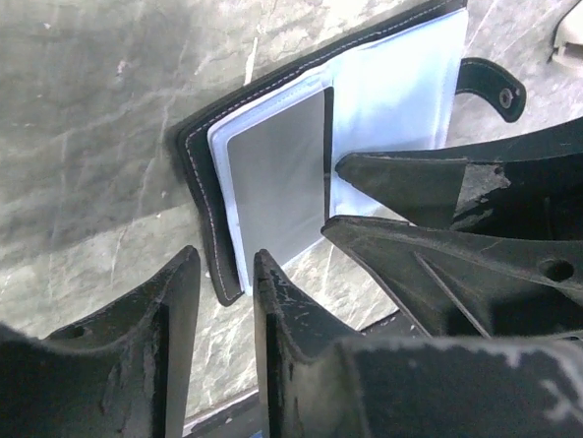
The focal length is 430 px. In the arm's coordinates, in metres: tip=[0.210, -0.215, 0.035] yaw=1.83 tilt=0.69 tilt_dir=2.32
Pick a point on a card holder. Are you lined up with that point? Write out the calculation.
Card holder: at (359, 97)
Going straight down, the gripper lands at: (182, 211)
Error right in the image ≈ 0.083 m
Error up in the image ≈ 0.034 m
Image right, in the arm's axes = (cos(yaw), sin(yaw)) = (cos(1.83), sin(1.83)) = (-0.256, 0.967)
Image up, in the arm's axes = (-sin(yaw), cos(yaw)) = (-0.967, -0.256)
Move = error right * image right + error up * image up = 0.083 * (-0.256, 0.967) + 0.034 * (-0.967, -0.256) = (-0.054, 0.072) m
Goal = tip + move = (0.210, -0.215) + (-0.054, 0.072) = (0.156, -0.143) m
Distance to move = sqrt((-0.054)^2 + 0.072^2) = 0.090 m
Lined up (within 0.02 m)? 0.090 >= 0.02, so no
